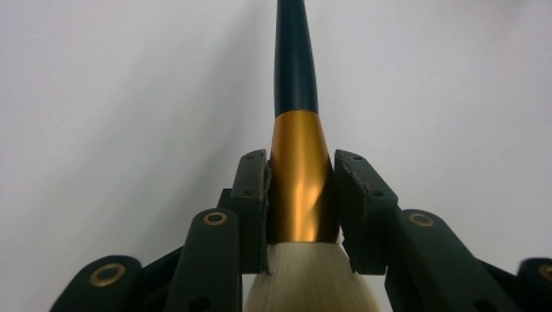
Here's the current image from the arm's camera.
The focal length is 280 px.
For the gold ferrule at (303, 221), the width is 0.7 in.
A ruler laid along the gold ferrule at (303, 221) would read about 1.5 in.
